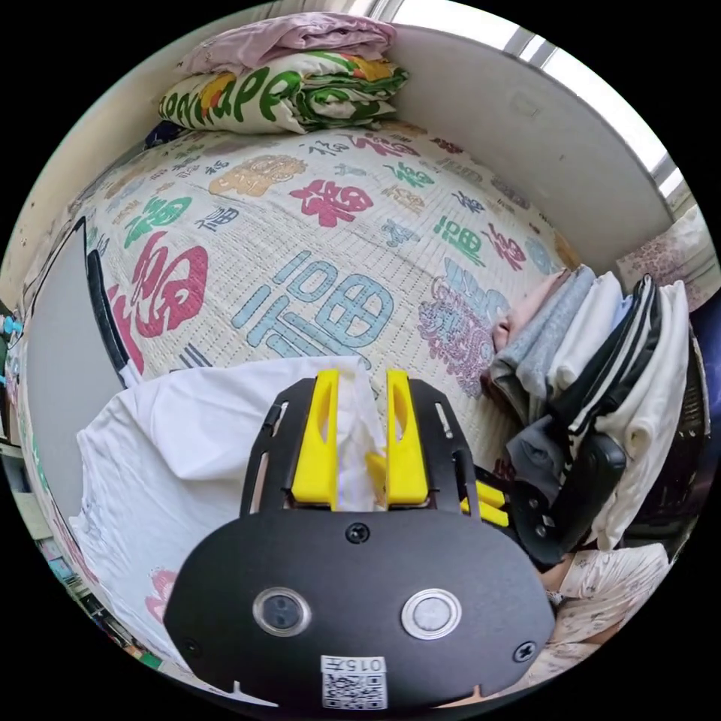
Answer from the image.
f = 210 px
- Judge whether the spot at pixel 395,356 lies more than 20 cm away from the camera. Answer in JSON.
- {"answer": true}
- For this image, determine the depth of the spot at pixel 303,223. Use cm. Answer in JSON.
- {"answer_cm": 31.9}
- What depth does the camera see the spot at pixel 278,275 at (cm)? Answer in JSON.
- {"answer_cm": 28.1}
